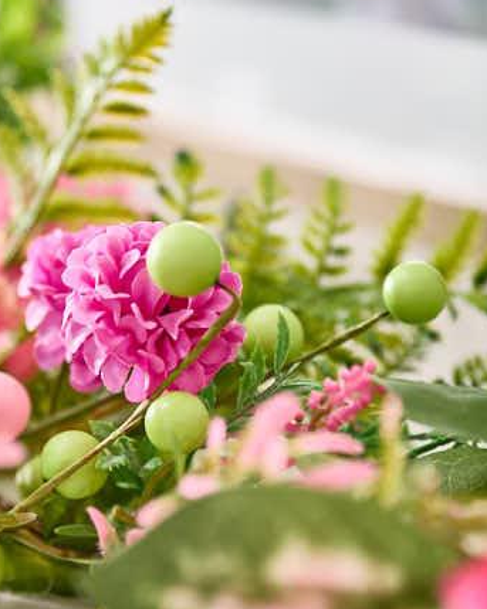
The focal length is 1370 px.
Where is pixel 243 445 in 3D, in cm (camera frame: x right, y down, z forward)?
(0, 4, 35)

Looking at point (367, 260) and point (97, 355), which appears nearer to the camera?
point (97, 355)

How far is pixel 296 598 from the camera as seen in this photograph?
0.27 m

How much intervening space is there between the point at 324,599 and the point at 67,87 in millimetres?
368

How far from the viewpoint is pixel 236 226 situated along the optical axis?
28.9 inches

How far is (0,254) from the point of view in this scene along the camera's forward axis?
58 cm

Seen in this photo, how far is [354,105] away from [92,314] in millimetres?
482

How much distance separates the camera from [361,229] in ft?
2.69

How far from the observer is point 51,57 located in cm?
90

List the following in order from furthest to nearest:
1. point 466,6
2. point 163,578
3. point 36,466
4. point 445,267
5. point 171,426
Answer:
point 466,6, point 445,267, point 36,466, point 171,426, point 163,578

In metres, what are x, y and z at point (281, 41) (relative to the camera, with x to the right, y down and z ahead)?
(0.03, -0.18, 0.94)

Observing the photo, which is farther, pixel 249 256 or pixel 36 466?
pixel 249 256

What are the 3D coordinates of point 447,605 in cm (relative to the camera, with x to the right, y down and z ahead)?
(4, 5, 25)

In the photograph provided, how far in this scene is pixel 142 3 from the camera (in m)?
1.05

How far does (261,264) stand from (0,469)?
146mm

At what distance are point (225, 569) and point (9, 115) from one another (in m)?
0.65

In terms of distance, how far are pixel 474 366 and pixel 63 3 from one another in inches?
25.2

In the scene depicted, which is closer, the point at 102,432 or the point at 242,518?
the point at 242,518

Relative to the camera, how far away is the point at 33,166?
0.64m

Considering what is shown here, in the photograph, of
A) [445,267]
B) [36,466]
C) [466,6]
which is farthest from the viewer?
[466,6]

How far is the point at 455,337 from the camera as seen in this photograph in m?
0.77

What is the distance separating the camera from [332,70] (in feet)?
2.94

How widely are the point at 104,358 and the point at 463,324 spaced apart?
0.37 m
